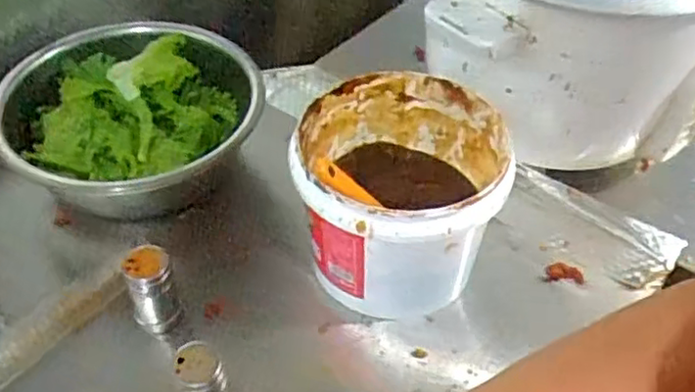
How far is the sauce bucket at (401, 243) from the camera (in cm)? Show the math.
Opposite edges: (398, 71), (398, 318)
Real size ≈ 22.8 cm
Size in the image = 318 − 71 = 247 px
Focal length ≈ 680 px
Depth = focal length × real size / size in the image = 680 × 22.8 / 247 = 62.8 cm
